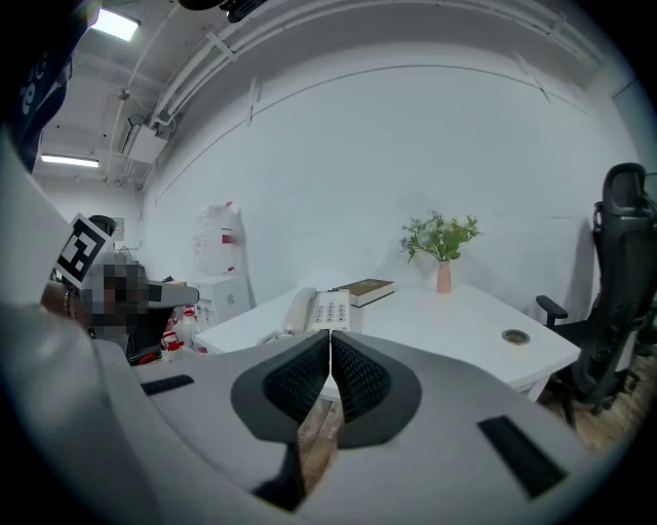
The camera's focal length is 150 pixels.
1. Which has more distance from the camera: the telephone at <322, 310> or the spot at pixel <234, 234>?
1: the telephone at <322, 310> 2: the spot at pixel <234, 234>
2
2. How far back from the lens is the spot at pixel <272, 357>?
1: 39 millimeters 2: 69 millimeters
2
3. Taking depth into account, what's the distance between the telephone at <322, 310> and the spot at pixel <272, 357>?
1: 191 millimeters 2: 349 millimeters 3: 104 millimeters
2
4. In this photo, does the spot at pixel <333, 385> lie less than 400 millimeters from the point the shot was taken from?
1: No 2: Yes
2
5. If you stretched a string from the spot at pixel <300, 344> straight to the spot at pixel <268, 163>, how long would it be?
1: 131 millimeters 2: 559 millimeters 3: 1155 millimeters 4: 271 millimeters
3
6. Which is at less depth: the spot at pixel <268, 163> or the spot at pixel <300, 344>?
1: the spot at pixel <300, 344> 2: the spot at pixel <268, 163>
1
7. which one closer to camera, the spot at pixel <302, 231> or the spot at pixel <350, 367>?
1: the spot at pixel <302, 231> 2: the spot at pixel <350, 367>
2
